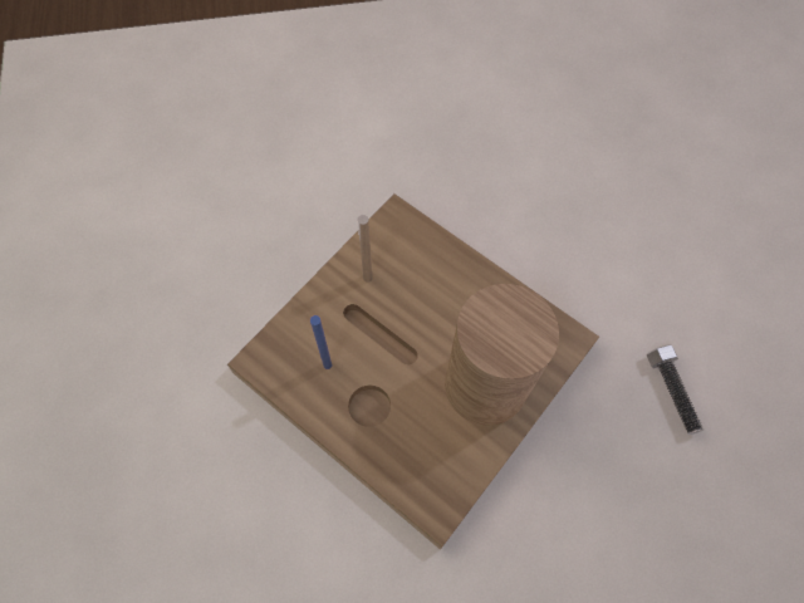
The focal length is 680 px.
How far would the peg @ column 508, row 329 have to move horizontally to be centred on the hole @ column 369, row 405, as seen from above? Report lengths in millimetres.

55 millimeters.

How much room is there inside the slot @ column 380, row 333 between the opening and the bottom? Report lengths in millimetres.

7 millimeters.

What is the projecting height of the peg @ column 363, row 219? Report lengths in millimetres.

56 millimeters.

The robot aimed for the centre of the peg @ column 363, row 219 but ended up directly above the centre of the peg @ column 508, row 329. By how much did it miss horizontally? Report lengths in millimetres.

78 millimeters.

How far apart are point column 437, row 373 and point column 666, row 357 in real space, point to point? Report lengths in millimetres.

109 millimeters.

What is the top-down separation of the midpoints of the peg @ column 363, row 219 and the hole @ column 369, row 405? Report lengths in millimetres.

65 millimeters.

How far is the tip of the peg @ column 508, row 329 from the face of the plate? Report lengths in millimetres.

68 millimeters.

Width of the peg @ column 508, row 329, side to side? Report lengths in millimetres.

38 millimeters.

